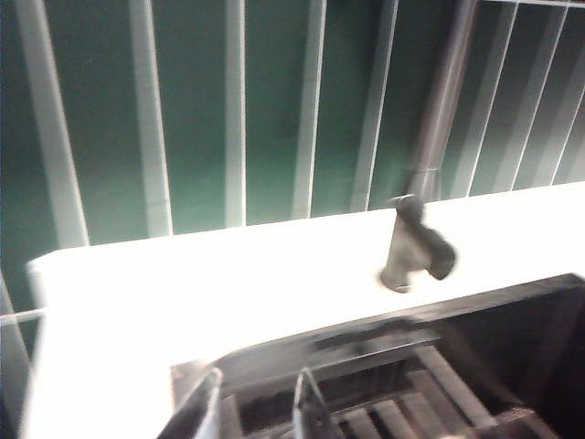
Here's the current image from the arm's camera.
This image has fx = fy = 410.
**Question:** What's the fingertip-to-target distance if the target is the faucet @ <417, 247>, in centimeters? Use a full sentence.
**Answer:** From the fingertips, the distance to the faucet @ <417, 247> comes to 33.8 cm.

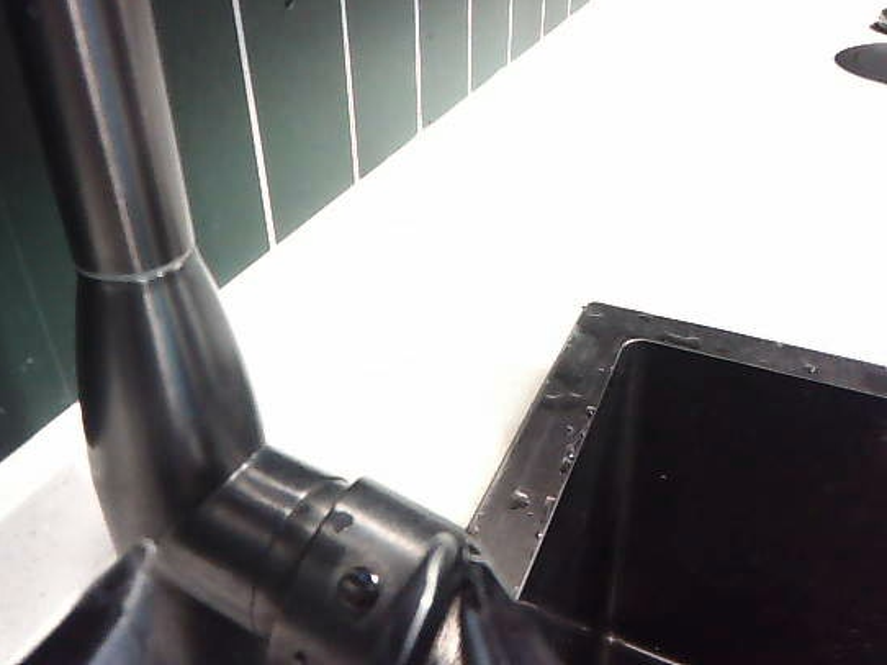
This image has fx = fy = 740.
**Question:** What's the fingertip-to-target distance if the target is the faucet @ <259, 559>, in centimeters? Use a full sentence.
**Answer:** From the fingertips, the distance to the faucet @ <259, 559> comes to 7.3 cm.

